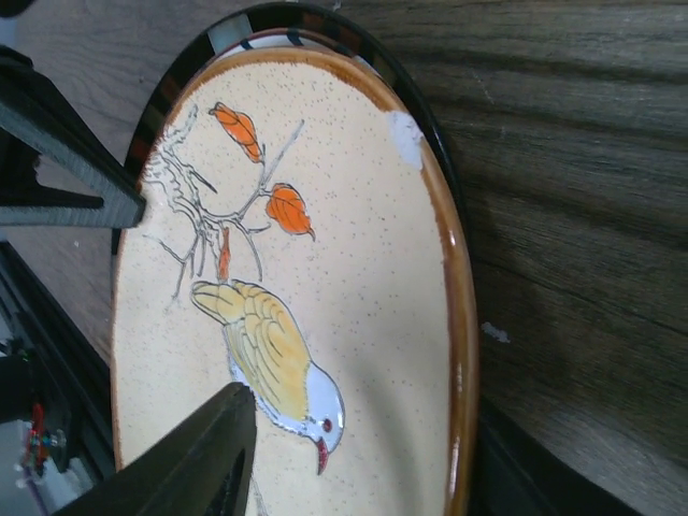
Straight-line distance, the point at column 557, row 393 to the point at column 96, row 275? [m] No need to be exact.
~0.34 meters
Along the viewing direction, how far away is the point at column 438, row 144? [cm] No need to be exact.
~11 centimeters
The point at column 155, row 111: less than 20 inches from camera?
yes
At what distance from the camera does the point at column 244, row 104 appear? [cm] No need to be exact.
~15 centimeters
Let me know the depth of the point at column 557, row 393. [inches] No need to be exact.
~5 inches
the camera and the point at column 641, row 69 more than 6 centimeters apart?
yes
